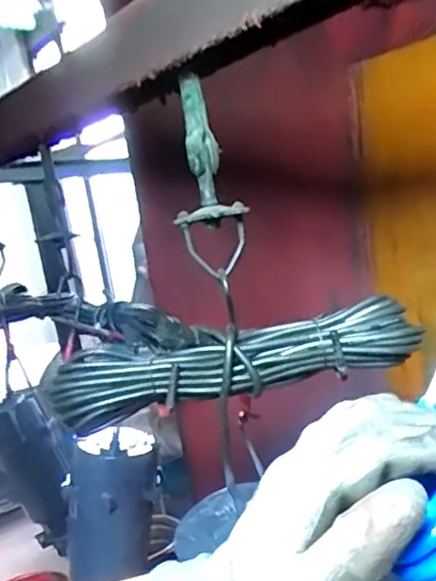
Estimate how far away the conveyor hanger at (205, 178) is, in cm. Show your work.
Edge pixels: (191, 73), (225, 294)
Actual size ≈ 23.2 cm
Apparent size = √((225 - 191)² + (294 - 73)²) = 224 px
Focal length ≈ 610 px
Distance from the camera = focal length · actual size / apparent size = 610 · 23.2 / 224 = 63.2 cm
